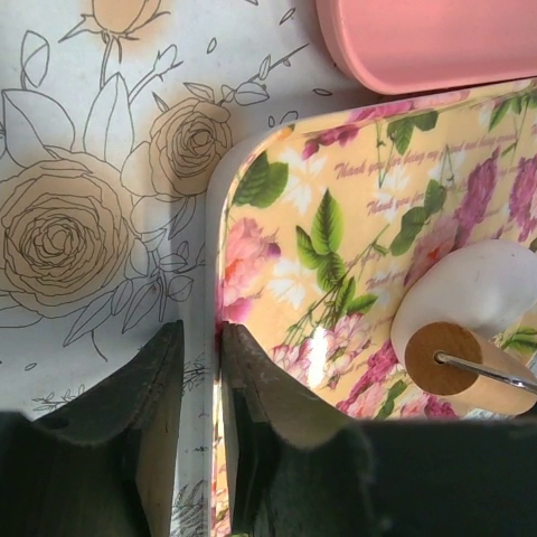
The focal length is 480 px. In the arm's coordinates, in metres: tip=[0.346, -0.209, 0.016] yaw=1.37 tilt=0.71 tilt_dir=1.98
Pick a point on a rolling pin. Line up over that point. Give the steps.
Rolling pin: pixel (460, 368)
Where the gripper would land: (192, 327)
Offset right in the picture ~ 0.110 m
Offset up in the picture ~ -0.044 m
Picture right, in the arm's axes = (cos(yaw), sin(yaw)) = (cos(1.37), sin(1.37)) = (0.199, 0.980)
Picture up, in the arm's axes = (-sin(yaw), cos(yaw)) = (-0.980, 0.199)
Move = offset right * picture right + offset up * picture up = 0.110 * (0.199, 0.980) + (-0.044) * (-0.980, 0.199) = (0.065, 0.099) m
New position = tip + move = (0.346, -0.209) + (0.065, 0.099) = (0.411, -0.110) m
Length of the move = sqrt(0.065**2 + 0.099**2) = 0.118 m
Lined up already (within 0.02 m)? 0.118 >= 0.02, so no
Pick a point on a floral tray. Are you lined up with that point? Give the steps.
Floral tray: pixel (377, 185)
Where the gripper would land: (192, 327)
Offset right in the picture ~ 0.078 m
Offset up in the picture ~ 0.033 m
Picture right, in the arm's axes = (cos(yaw), sin(yaw)) = (cos(1.37), sin(1.37)) = (0.199, 0.980)
Picture up, in the arm's axes = (-sin(yaw), cos(yaw)) = (-0.980, 0.199)
Move = offset right * picture right + offset up * picture up = 0.078 * (0.199, 0.980) + 0.033 * (-0.980, 0.199) = (-0.017, 0.083) m
New position = tip + move = (0.346, -0.209) + (-0.017, 0.083) = (0.329, -0.126) m
Length of the move = sqrt((-0.017)**2 + 0.083**2) = 0.085 m
Lined up (within 0.02 m)? 0.085 >= 0.02, so no
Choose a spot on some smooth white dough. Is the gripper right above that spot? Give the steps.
Smooth white dough: pixel (482, 285)
Where the gripper would land: (192, 327)
Offset right in the picture ~ 0.136 m
Offset up in the picture ~ -0.017 m (as if seen from straight overhead; perspective puts the point's pixel above the landing spot)
Picture right, in the arm's axes = (cos(yaw), sin(yaw)) = (cos(1.37), sin(1.37)) = (0.199, 0.980)
Picture up, in the arm's axes = (-sin(yaw), cos(yaw)) = (-0.980, 0.199)
Move = offset right * picture right + offset up * picture up = 0.136 * (0.199, 0.980) + (-0.017) * (-0.980, 0.199) = (0.044, 0.130) m
New position = tip + move = (0.346, -0.209) + (0.044, 0.130) = (0.390, -0.079) m
Length of the move = sqrt(0.044**2 + 0.130**2) = 0.137 m
Lined up (within 0.02 m)? 0.137 >= 0.02, so no
